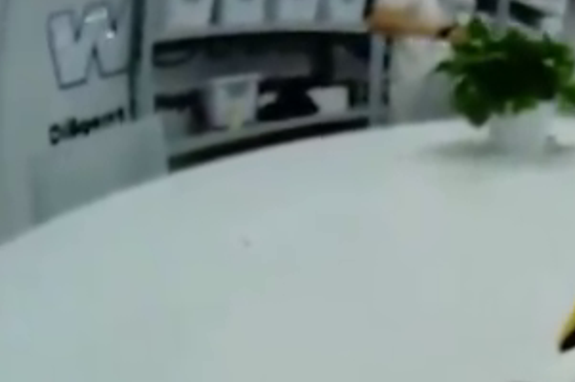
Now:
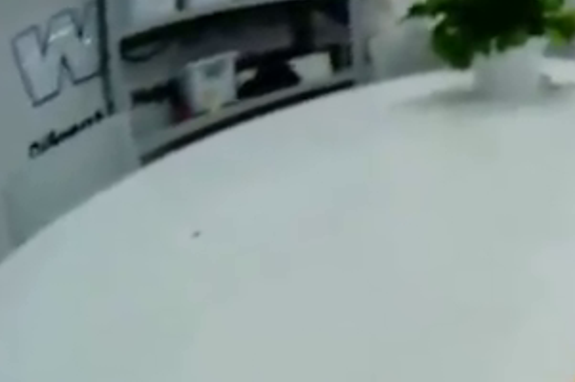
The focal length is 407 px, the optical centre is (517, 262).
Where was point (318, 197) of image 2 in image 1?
[356, 224]
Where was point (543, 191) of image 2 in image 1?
[544, 239]
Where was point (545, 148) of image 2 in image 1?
[547, 203]
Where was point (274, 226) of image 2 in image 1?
[320, 243]
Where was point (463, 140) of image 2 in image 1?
[478, 190]
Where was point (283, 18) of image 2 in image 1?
[308, 47]
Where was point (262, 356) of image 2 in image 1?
[323, 335]
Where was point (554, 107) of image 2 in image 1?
[559, 167]
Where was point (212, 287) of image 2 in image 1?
[271, 283]
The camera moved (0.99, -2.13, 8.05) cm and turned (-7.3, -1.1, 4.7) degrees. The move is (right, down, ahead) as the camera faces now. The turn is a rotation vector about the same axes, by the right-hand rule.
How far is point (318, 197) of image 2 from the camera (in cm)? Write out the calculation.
Same point in image 1: (356, 224)
Lens distortion: too large to triangulate
Estimated depth ≈ 35.6 cm
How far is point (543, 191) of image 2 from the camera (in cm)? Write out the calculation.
Same point in image 1: (544, 239)
Lens distortion: small
Corrected for the turn = (544, 239) rotated by (7.3, 1.1, -4.7) degrees = (548, 184)
Shift in y = 184 - 191 = -7 px, too small to triangulate
Estimated depth ≈ 35.2 cm
